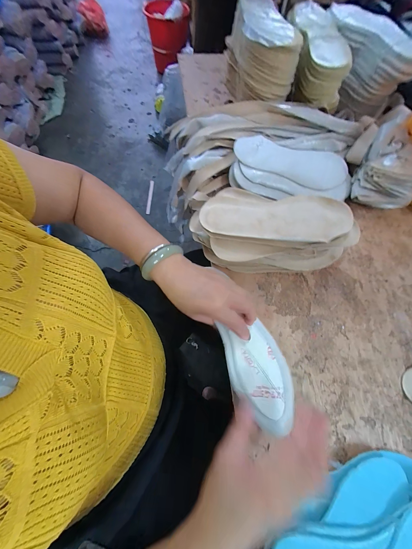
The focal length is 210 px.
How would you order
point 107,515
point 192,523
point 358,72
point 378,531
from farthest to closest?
point 358,72 → point 107,515 → point 378,531 → point 192,523

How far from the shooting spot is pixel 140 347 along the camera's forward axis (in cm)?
30.0

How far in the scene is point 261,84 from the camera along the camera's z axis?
448mm

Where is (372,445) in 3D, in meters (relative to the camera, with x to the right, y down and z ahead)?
(0.230, 0.236, 0.286)

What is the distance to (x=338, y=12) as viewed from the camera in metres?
0.494

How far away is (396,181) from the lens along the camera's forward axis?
37.7 centimetres

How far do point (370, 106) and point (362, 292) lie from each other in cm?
49.3

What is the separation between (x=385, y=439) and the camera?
0.290 metres

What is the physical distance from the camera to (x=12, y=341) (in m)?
0.155

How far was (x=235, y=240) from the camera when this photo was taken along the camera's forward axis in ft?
1.049

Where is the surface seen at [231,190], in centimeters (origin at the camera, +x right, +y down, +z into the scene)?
(4.4, -14.6, 36.0)

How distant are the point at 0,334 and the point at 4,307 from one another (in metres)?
0.019

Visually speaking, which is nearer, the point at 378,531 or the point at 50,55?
the point at 378,531

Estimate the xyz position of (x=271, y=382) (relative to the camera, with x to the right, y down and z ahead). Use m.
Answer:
(0.092, 0.153, 0.293)

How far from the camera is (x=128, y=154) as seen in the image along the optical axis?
1474 mm

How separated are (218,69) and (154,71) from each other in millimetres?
1831

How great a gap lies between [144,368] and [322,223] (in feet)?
1.159

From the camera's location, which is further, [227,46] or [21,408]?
[227,46]

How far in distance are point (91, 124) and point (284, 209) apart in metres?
1.949

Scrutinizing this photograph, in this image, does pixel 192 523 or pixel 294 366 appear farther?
pixel 294 366

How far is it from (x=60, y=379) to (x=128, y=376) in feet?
0.362

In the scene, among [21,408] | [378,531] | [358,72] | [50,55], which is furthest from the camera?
[50,55]

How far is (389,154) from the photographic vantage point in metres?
0.390
